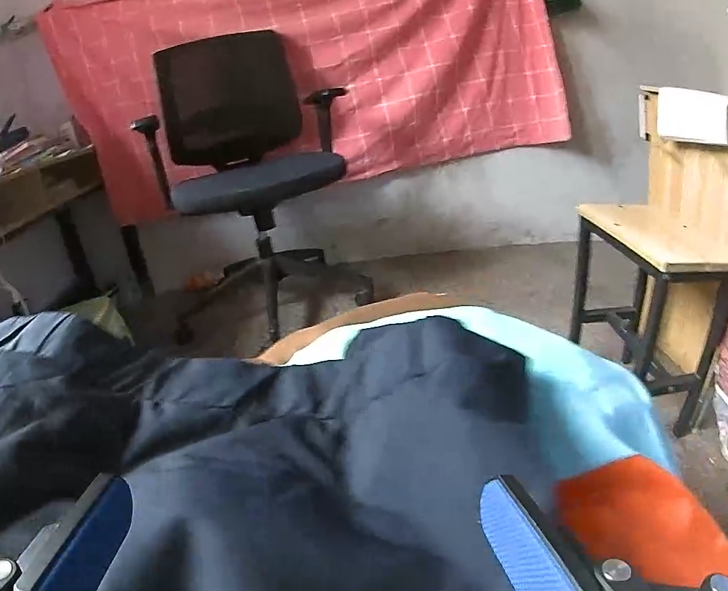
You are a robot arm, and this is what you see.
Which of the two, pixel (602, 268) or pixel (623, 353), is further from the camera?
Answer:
pixel (602, 268)
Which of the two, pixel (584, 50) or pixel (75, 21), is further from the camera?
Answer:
pixel (584, 50)
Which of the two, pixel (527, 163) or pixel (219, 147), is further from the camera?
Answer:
pixel (527, 163)
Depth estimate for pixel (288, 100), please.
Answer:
4.4 feet
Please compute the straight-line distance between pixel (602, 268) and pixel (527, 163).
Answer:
1.7 feet
